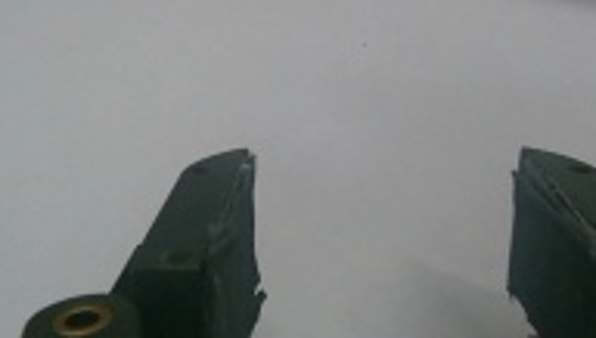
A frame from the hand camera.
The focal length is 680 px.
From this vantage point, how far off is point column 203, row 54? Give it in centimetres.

18.0 centimetres.

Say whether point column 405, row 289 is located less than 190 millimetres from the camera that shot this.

Yes.

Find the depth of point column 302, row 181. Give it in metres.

0.149 metres.

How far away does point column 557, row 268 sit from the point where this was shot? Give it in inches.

3.1 inches.

